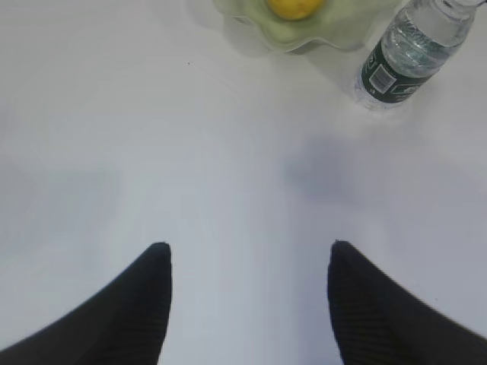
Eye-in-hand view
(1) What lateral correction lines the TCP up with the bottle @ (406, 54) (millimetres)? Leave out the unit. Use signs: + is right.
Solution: +134
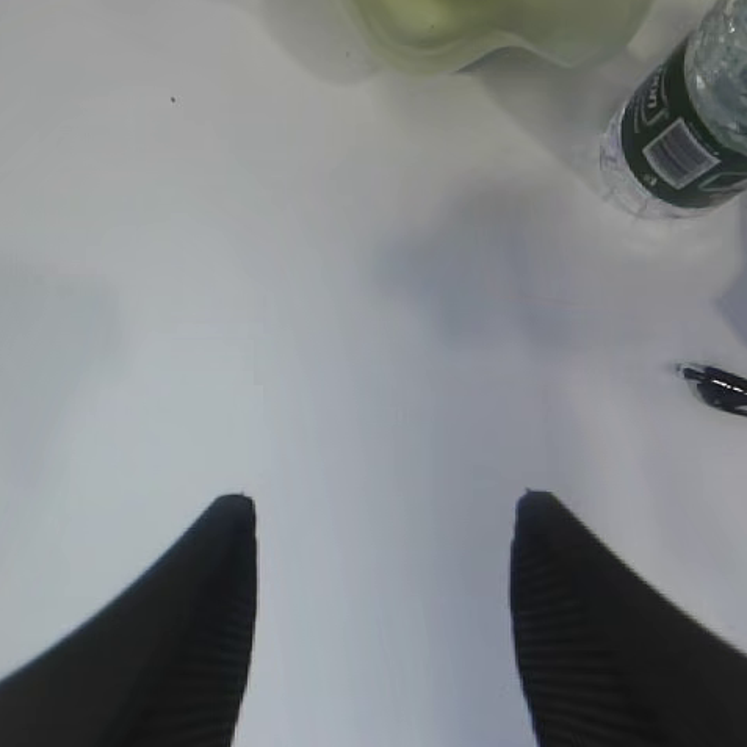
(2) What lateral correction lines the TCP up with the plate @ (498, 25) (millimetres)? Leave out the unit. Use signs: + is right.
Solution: +50
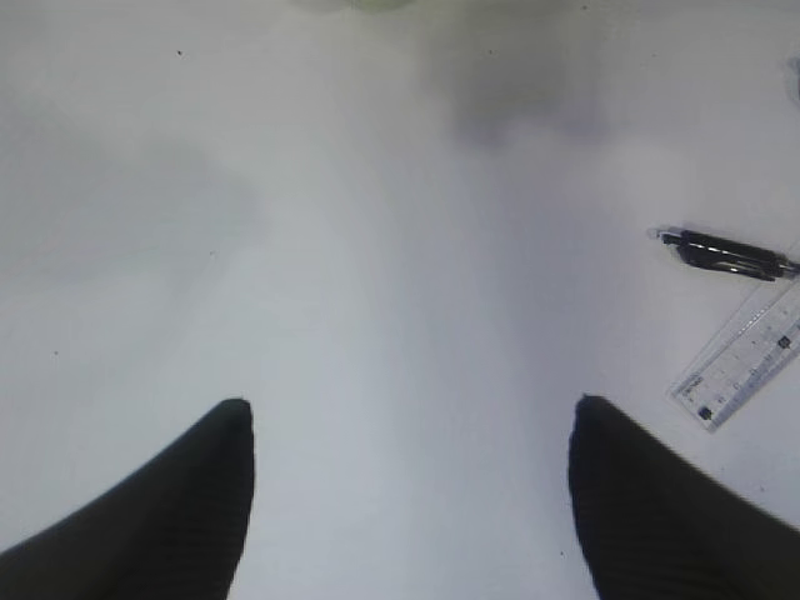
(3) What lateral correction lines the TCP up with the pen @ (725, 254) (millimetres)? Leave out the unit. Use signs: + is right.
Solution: +151
